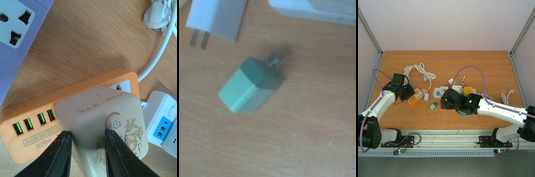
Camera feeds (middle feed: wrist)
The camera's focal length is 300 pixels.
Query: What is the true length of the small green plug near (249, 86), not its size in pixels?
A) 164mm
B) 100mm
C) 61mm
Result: C
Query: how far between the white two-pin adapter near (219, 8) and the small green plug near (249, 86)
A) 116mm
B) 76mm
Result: B
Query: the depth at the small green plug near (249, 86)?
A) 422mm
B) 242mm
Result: B
